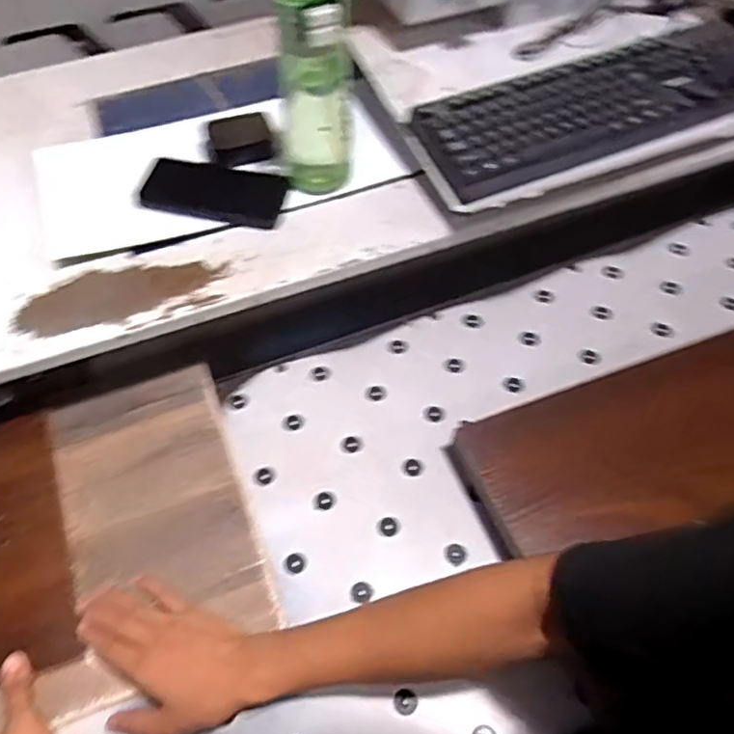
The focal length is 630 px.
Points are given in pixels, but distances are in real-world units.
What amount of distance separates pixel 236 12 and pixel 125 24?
0.777 ft

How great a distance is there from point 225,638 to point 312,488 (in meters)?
0.18

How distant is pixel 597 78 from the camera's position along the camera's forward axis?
73.4cm

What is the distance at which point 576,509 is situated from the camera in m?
0.61

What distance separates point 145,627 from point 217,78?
0.70 meters

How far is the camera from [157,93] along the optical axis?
840 millimetres

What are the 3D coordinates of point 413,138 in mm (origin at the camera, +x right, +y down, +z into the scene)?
(52, -263, 734)

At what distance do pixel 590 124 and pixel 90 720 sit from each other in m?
0.78

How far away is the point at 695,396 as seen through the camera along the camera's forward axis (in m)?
0.64

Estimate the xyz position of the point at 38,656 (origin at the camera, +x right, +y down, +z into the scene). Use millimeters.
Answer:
(-302, 265, 558)

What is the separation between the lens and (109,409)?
707mm

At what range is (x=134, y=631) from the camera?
1.795 ft

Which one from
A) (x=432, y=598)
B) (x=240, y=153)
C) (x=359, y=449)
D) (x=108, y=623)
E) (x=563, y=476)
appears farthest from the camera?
(x=240, y=153)

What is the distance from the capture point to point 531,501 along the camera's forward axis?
61.8cm

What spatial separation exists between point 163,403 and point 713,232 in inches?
28.32

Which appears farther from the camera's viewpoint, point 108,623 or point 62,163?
point 62,163

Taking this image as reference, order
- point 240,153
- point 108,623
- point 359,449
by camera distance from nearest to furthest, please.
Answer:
point 108,623 < point 359,449 < point 240,153

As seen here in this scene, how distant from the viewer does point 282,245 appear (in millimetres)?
695

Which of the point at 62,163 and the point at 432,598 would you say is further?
the point at 62,163

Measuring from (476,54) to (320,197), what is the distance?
0.955 ft

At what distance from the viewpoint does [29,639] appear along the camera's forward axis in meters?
0.56

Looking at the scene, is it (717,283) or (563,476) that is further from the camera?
(717,283)

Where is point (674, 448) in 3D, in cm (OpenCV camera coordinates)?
(30.0, 8.1, 63.0)
